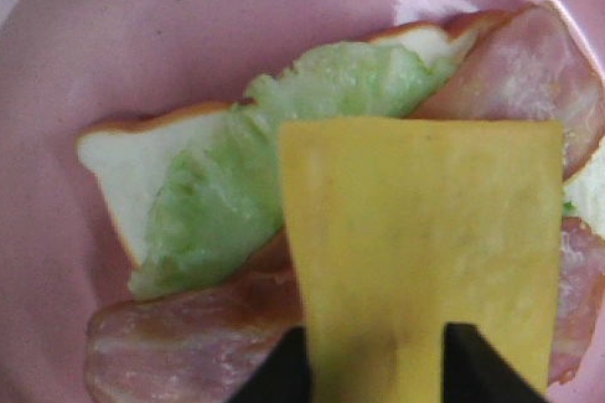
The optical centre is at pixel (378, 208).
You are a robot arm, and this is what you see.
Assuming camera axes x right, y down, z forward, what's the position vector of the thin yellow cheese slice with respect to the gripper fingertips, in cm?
(0.9, -2.9, 0.1)

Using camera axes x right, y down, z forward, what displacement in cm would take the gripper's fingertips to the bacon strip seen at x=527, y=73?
(3.8, -6.6, 3.3)

